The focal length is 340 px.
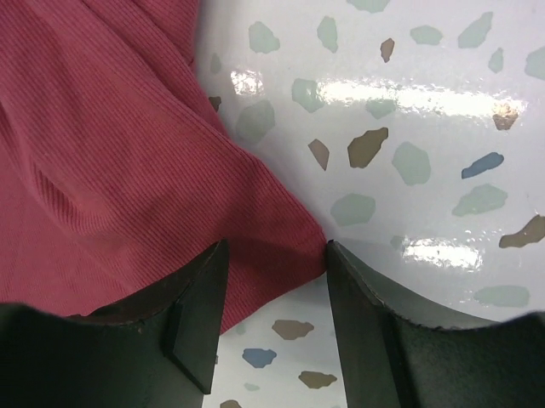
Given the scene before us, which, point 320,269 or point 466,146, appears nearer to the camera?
point 466,146

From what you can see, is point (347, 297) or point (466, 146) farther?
point (466, 146)

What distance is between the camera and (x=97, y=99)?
13.7 centimetres

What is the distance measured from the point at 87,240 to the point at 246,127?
0.089 m

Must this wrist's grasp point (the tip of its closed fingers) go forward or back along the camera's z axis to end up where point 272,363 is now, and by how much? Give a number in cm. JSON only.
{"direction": "forward", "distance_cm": 2.7}

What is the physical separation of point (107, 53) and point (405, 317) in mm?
139

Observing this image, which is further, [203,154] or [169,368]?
[203,154]

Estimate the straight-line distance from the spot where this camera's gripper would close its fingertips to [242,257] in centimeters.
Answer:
1.8

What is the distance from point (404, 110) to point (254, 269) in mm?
95

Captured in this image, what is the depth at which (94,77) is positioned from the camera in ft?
0.444

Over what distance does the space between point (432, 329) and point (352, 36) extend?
0.122m

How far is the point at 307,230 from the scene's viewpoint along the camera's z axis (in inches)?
5.88

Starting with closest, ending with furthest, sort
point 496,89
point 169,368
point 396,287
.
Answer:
point 169,368
point 396,287
point 496,89

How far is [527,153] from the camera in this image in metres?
0.129

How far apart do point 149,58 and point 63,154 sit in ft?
0.176

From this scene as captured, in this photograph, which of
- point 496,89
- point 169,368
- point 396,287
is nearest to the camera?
point 169,368

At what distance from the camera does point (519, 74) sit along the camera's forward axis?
124 mm

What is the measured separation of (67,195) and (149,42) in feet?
0.246

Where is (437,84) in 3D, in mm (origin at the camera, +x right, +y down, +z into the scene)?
(62, -49, 131)

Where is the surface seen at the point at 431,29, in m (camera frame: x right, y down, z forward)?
(0.058, -0.069, 0.127)

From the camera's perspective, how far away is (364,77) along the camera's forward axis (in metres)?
0.136

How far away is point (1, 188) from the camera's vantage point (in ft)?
0.588

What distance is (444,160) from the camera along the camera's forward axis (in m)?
0.136

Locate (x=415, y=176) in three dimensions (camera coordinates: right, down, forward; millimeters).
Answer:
(57, -14, 140)

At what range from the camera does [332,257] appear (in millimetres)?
132

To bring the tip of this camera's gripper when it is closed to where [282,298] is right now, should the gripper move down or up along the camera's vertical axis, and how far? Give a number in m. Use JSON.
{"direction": "down", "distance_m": 0.027}

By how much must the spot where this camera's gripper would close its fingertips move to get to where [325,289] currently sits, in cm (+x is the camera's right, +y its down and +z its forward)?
(2.4, 2.1, 1.1)
